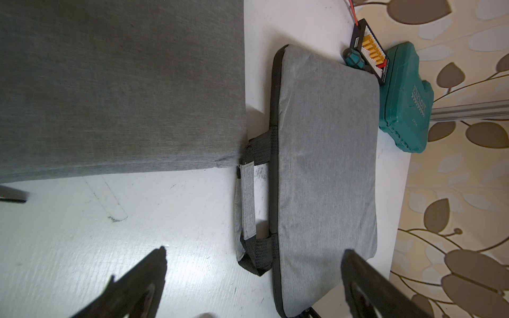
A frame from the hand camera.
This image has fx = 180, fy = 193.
[INFO] gripper tip distance to the grey laptop bag at pixel [325, 165]: 24 centimetres.
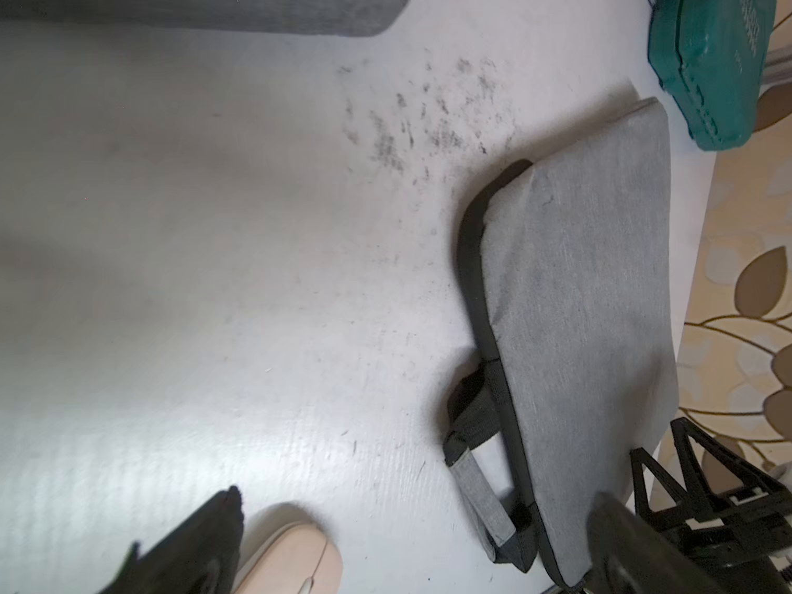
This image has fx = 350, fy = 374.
[INFO] gripper tip distance to the mouse at pixel [289, 575]: 12 centimetres.
